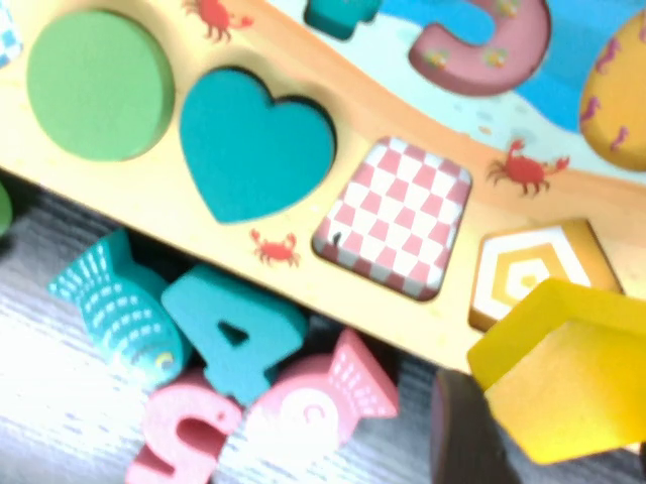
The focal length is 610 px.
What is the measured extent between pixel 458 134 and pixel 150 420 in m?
0.110

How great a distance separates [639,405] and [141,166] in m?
0.120

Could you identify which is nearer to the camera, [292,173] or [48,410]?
[292,173]

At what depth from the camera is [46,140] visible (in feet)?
0.506

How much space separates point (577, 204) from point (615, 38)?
3.7 cm

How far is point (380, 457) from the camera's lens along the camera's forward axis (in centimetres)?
17.6

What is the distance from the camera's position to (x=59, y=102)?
144mm

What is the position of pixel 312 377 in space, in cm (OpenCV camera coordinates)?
(-0.1, 3.3, 15.6)

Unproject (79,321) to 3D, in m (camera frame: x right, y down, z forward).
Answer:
(-0.067, 0.021, 0.176)

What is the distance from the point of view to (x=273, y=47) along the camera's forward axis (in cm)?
14.0

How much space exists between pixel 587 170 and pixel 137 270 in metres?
0.114

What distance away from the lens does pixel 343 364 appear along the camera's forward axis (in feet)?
0.507

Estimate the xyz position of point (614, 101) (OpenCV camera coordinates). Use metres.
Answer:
(0.067, -0.033, 0.138)

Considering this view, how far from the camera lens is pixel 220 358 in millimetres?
158

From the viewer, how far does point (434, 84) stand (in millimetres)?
139

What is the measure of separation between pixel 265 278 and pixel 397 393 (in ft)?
0.153

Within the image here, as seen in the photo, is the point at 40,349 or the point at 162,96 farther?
the point at 40,349

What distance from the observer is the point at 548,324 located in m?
0.102

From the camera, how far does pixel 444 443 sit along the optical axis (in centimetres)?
8.7

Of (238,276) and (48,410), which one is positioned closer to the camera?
(238,276)

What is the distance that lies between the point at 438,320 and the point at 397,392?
24 mm
